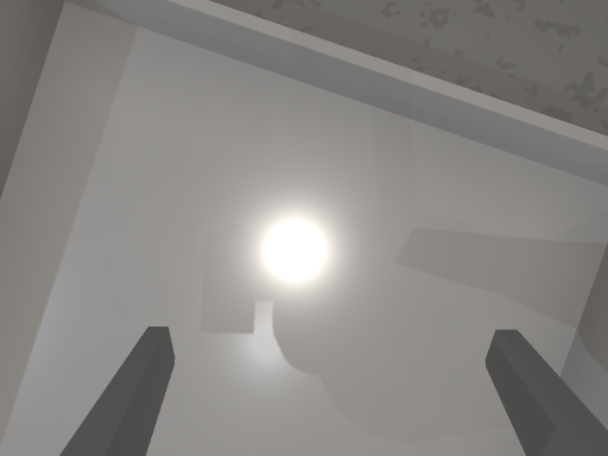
[INFO] the spot at pixel (413, 217) lateral side relative to the gripper: right
[INFO] closest to claw, the spot at pixel (40, 273) or the tray at (280, 236): the tray at (280, 236)
[INFO] forward distance from the jaw tips along the gripper's pointing direction to the spot at pixel (316, 303): 62 mm
